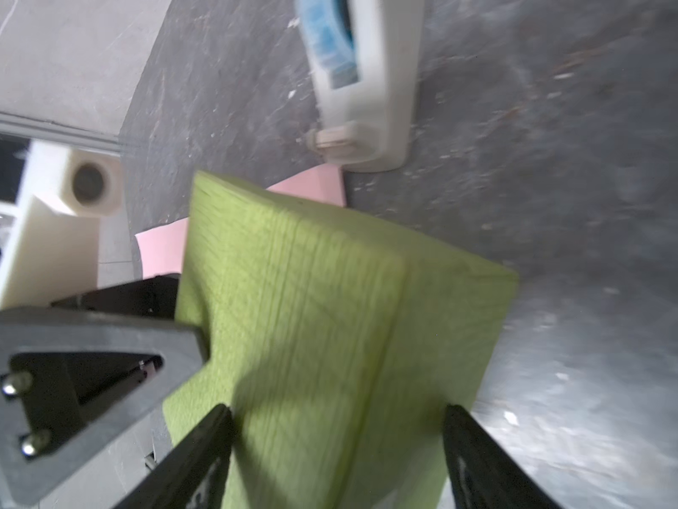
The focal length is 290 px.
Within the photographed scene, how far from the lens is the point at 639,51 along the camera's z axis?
0.108 meters

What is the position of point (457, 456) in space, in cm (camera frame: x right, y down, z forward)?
(3.5, 5.5, 8.3)

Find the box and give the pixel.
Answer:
(302, 309)

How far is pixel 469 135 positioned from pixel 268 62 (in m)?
0.206

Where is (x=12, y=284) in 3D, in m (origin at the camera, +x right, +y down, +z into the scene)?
(-0.143, 0.012, 0.125)

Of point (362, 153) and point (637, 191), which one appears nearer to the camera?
point (637, 191)

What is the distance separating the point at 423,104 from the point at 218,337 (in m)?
0.157

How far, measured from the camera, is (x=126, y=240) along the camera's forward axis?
72.9 centimetres

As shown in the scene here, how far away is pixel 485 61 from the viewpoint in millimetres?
143

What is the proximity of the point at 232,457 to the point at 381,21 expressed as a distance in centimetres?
18.1

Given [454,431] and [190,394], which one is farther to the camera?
[190,394]

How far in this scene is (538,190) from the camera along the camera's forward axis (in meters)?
0.132

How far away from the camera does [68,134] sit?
66.6 centimetres

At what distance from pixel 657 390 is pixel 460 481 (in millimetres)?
93

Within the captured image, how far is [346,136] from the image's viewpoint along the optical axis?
15.0 cm

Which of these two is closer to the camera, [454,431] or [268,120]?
[454,431]

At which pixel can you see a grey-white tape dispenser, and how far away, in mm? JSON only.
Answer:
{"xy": [368, 88], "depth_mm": 154}

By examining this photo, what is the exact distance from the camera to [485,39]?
143 millimetres

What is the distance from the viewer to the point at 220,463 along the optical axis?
8.6cm
